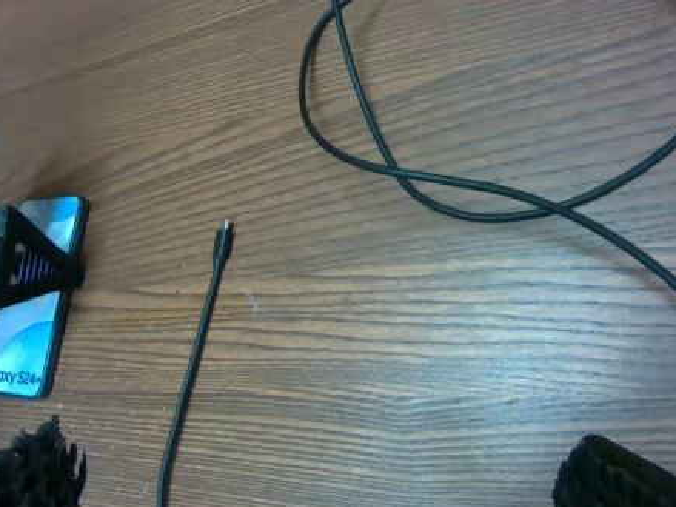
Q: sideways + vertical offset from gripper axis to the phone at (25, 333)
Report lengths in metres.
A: Left 0.234 metres, down 0.126 metres
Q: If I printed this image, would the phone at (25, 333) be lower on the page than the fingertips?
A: No
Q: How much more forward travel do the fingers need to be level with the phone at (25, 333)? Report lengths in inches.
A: Around 9.9 inches
